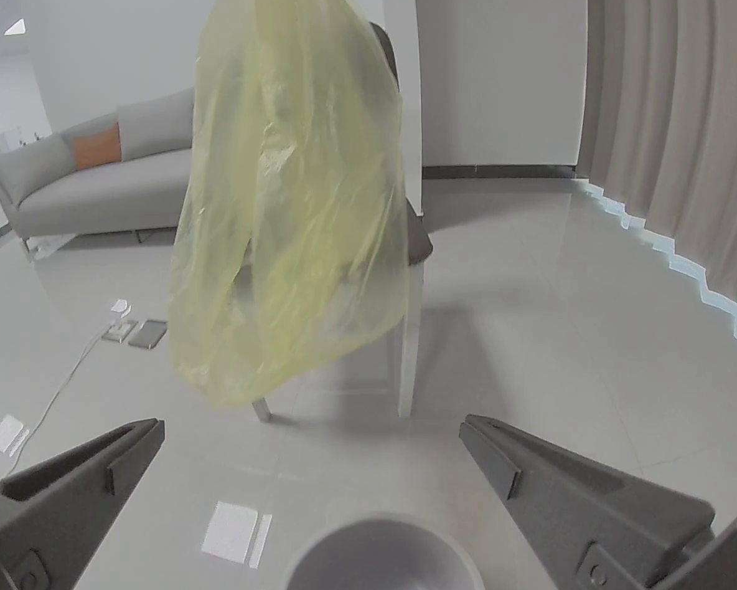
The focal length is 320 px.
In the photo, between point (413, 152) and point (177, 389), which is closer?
point (177, 389)

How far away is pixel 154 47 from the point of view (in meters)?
1.423

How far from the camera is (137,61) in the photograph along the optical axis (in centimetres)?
146.1

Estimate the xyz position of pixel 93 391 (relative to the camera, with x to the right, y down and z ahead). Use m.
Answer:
(-0.824, 0.323, 0.755)

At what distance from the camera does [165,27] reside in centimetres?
135.6

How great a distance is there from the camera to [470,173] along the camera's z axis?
197.1cm

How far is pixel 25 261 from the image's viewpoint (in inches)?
58.66

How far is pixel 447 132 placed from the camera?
1822 millimetres

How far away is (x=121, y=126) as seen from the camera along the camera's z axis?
1.510 m

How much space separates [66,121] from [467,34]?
3011mm

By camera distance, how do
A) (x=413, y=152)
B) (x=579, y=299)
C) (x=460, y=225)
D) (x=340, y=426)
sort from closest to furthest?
(x=340, y=426) → (x=579, y=299) → (x=413, y=152) → (x=460, y=225)

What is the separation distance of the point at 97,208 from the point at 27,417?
3.927 ft

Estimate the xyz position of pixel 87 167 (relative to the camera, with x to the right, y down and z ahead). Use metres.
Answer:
(-2.009, -0.902, 1.670)

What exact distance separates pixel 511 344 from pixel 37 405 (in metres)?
1.466

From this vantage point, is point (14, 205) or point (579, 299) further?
point (14, 205)

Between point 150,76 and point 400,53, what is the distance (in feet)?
5.726

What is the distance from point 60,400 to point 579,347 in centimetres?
157.1

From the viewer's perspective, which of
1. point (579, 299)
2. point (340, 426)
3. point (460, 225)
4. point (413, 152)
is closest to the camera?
point (340, 426)

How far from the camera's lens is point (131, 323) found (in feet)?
3.312

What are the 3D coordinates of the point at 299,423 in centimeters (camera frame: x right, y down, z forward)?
(-15.5, 30.6, 73.0)

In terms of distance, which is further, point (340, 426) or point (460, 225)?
point (460, 225)

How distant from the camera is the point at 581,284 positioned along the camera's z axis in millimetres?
1093

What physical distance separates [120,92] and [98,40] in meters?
0.447
